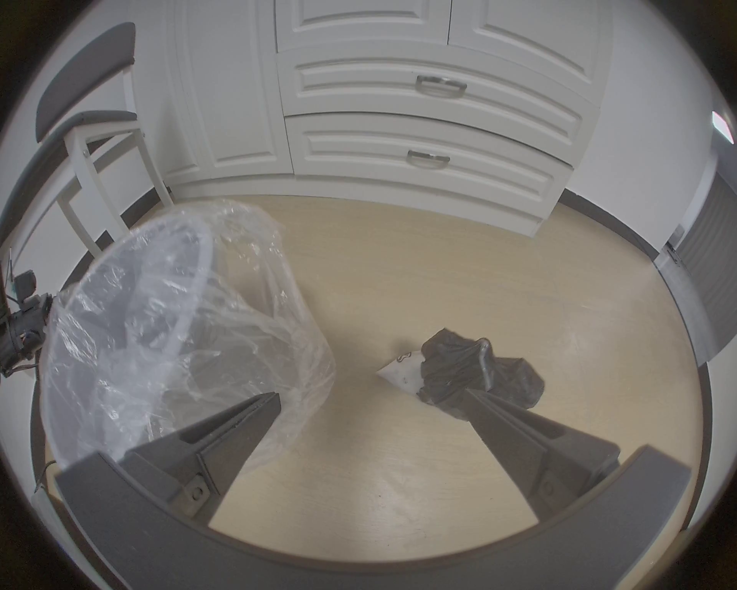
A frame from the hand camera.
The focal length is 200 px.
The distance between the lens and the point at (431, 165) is 45.5 centimeters.
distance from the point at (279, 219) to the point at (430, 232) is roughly 43.6 centimeters
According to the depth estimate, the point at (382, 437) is 23.6 centimeters from the camera.
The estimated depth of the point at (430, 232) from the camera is 50.8 centimeters.
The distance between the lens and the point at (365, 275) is 41.0 centimeters.
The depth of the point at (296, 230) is 50.6 centimeters.
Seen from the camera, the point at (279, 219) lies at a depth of 54.1 centimeters.
